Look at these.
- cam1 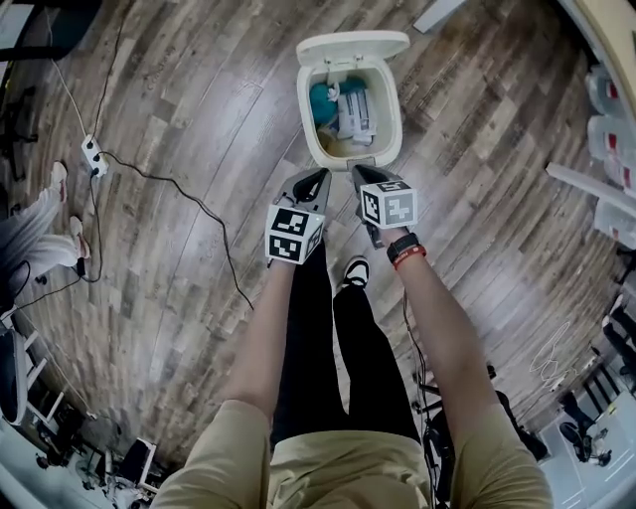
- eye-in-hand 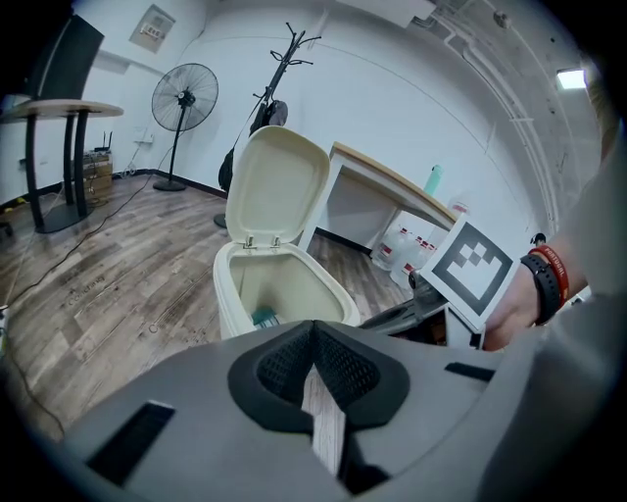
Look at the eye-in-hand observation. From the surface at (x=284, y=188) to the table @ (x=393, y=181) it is 64.8 cm.
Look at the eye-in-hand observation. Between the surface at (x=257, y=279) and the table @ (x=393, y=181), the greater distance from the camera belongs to the table @ (x=393, y=181).
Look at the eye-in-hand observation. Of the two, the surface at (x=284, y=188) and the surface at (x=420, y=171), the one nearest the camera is the surface at (x=284, y=188).
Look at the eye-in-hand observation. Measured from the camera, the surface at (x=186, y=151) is 164.8 cm away.
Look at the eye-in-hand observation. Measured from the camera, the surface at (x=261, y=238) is 34.5 cm away.
